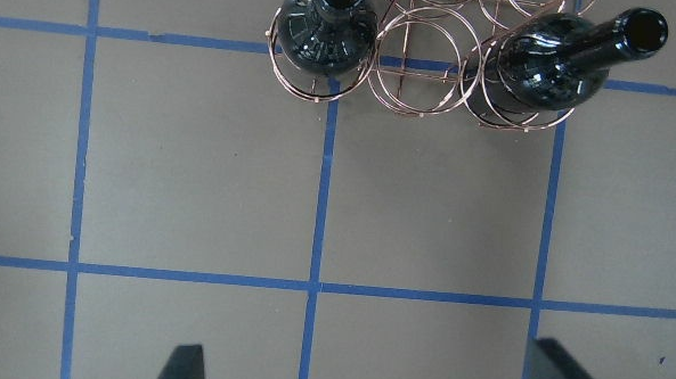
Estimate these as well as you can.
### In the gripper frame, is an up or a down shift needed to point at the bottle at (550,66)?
Up.

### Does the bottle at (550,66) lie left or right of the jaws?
Right.

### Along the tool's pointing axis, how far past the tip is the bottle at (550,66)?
0.219 meters.

